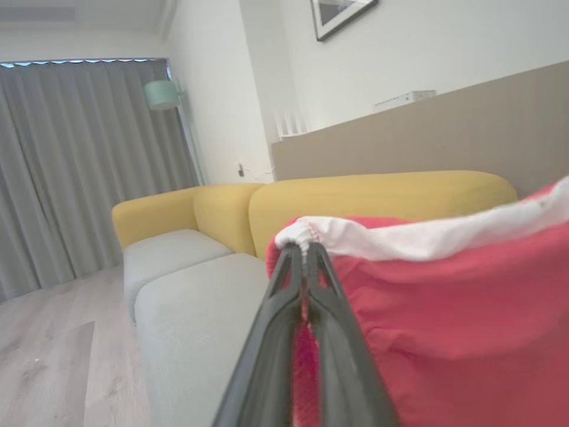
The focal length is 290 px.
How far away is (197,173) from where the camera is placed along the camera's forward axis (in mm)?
3434

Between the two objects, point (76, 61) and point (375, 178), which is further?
point (76, 61)

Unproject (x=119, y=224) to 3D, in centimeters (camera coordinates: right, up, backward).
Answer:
(-135.0, -9.2, -243.7)

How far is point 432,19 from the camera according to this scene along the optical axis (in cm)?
104.2

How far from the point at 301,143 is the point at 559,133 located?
1056 millimetres

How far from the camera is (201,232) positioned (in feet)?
8.05

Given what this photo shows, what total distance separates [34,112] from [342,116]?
115.49 inches

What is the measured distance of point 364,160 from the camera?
115.4 cm

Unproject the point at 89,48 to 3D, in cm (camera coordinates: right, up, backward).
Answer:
(-189.3, 160.9, -291.5)

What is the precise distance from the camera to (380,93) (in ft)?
4.34

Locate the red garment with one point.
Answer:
[457, 331]

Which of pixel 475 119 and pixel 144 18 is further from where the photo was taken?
pixel 144 18

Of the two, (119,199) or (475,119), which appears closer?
(475,119)

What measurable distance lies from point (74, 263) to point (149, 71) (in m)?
2.16

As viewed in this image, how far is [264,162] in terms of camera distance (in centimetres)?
187.8

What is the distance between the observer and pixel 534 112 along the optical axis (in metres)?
0.64

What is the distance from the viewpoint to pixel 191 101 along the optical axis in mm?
2932

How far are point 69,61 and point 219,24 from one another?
1.89m
